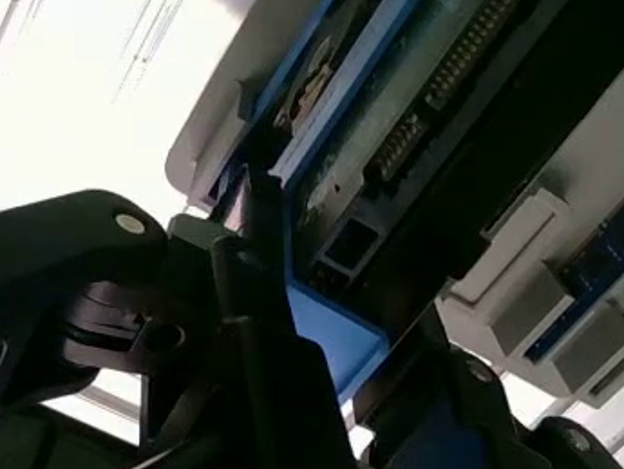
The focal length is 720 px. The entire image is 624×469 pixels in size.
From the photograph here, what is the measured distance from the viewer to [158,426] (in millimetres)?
101

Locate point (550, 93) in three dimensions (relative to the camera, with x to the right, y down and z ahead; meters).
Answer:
(0.034, -0.020, 0.105)

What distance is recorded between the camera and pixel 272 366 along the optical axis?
0.285 ft

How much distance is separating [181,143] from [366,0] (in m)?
0.110

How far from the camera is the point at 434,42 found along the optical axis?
119mm

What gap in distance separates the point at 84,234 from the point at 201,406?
29 mm

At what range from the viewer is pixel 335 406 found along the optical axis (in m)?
0.086

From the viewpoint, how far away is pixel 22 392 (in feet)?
0.309

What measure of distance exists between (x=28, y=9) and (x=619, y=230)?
22.8 cm

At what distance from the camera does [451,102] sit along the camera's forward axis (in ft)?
0.365

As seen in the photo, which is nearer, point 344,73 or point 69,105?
point 344,73

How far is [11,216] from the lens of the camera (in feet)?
0.309

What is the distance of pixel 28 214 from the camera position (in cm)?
9.6

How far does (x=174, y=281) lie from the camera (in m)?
0.111

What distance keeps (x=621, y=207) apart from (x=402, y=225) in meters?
0.196

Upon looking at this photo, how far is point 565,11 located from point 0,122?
0.221 metres

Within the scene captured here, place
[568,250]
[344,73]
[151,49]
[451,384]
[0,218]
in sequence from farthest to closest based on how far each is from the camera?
[568,250], [151,49], [344,73], [451,384], [0,218]

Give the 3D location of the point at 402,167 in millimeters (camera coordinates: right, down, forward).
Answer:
(14, -10, 115)

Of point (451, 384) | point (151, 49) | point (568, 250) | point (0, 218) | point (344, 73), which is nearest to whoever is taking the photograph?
point (0, 218)

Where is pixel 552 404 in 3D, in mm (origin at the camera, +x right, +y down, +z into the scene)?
(113, 80, 337)

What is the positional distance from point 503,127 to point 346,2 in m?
0.103

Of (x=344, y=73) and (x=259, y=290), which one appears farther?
(x=344, y=73)

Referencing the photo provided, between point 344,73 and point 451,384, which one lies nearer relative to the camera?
point 451,384
